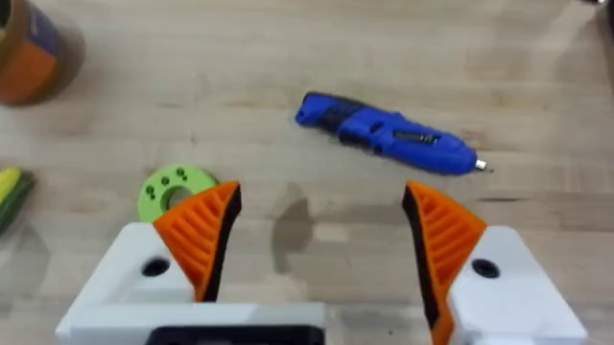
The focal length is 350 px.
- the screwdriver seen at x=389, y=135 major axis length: 23.0 cm
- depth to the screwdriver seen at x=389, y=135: 37.9 cm
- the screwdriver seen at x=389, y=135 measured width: 5.0 cm
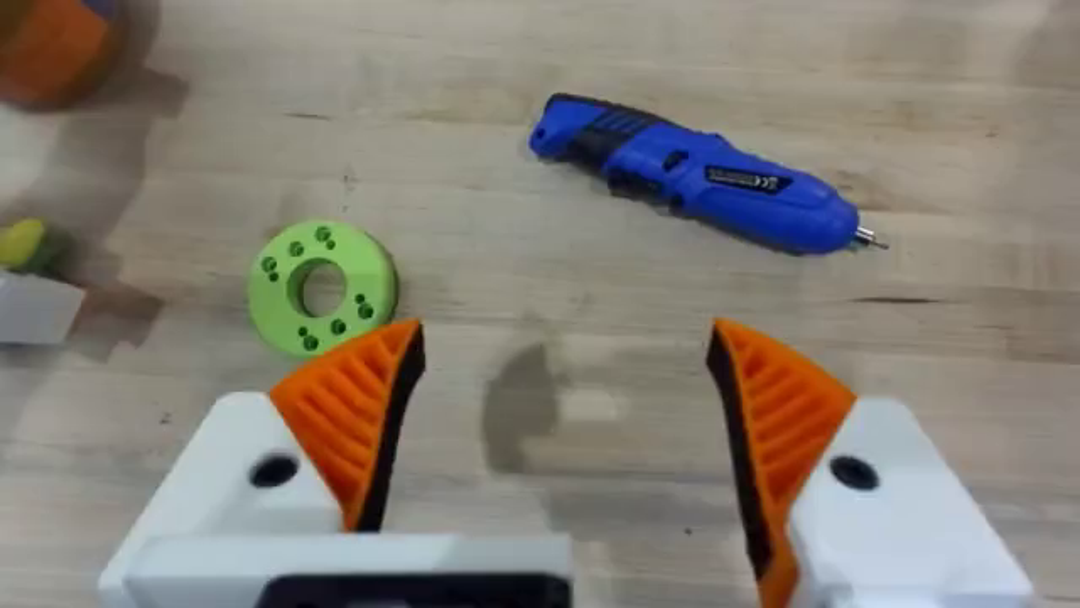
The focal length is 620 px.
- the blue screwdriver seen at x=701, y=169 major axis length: 22.9 cm
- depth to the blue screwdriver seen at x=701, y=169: 36.6 cm
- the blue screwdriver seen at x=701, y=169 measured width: 4.9 cm
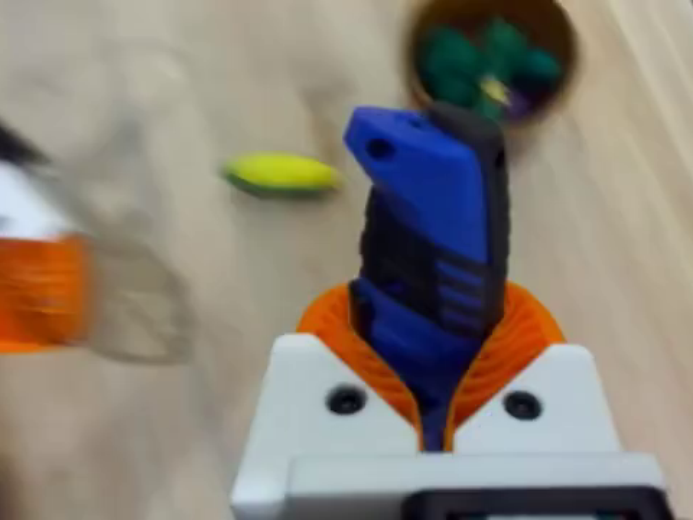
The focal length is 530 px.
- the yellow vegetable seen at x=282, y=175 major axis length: 9.6 cm
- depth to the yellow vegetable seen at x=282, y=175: 43.9 cm
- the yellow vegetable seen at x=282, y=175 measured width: 3.7 cm
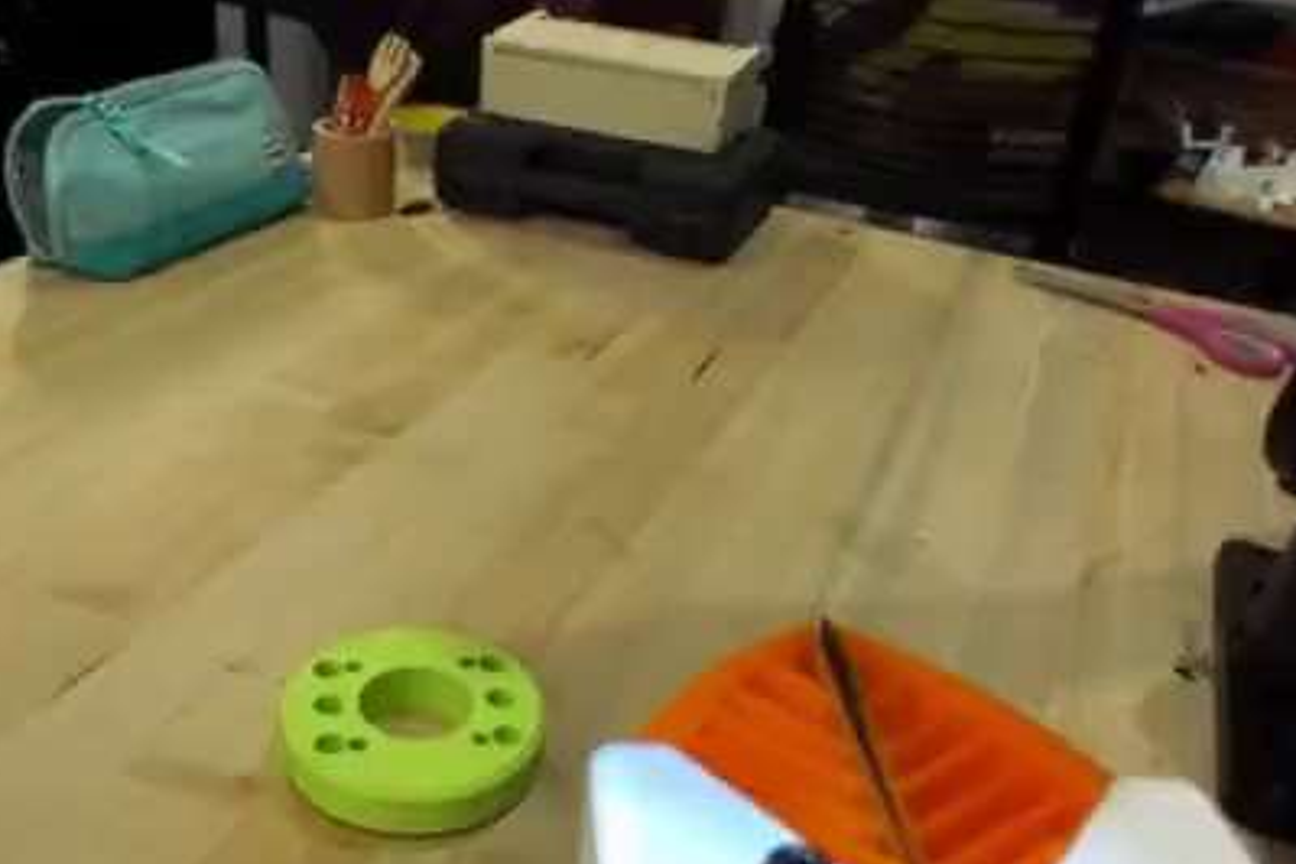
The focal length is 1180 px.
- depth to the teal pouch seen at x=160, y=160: 75.8 cm
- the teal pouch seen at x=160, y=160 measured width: 12.3 cm
